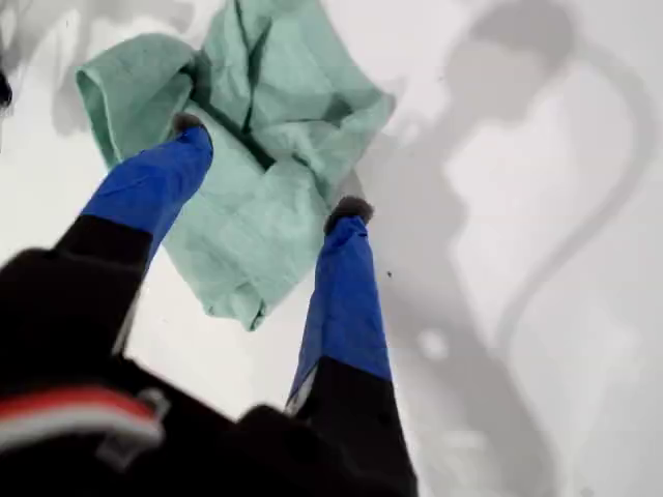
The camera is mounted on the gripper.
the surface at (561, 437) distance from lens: 25.9 cm
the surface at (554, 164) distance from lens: 23.7 cm
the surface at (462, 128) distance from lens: 25.3 cm
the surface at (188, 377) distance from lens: 39.5 cm
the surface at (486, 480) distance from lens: 28.9 cm
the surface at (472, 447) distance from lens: 29.0 cm
